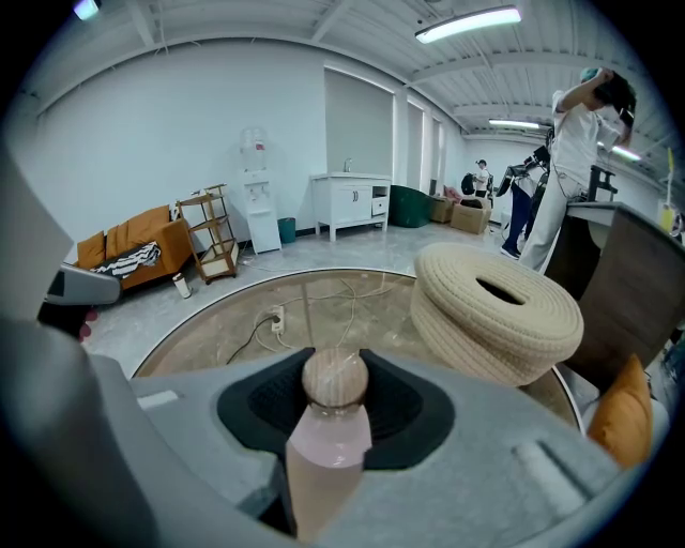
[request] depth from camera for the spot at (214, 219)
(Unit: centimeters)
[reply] 98.7 centimeters
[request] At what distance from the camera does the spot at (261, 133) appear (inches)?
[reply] 47.4 inches
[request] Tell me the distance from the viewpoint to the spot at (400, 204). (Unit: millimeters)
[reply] 2337 millimeters
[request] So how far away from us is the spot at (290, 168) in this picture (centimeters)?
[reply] 173.6 centimeters
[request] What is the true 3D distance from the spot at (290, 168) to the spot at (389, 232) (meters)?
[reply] 1.565 meters
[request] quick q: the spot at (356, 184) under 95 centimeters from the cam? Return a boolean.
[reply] false
